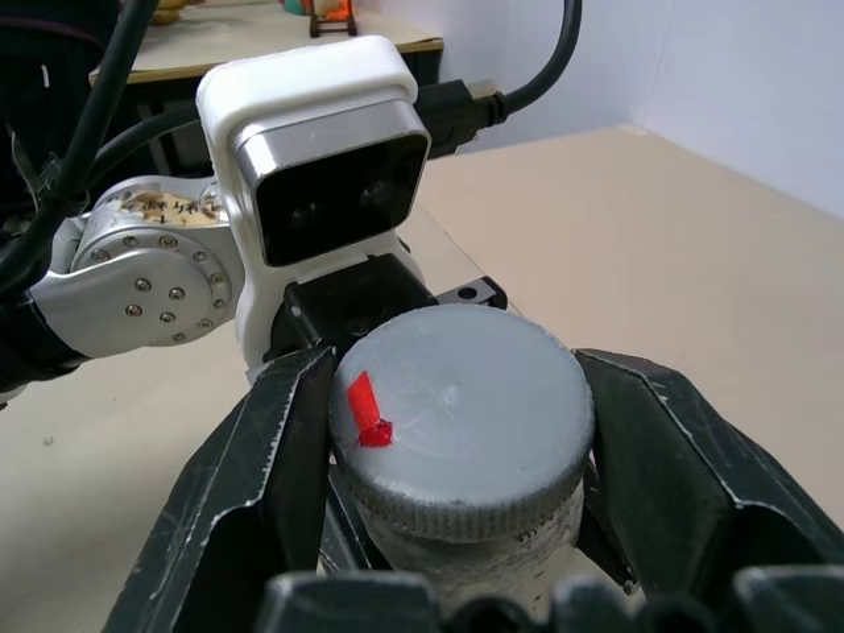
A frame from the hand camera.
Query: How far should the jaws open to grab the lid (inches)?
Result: 1.7 inches
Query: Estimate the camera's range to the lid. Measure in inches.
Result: 3.4 inches
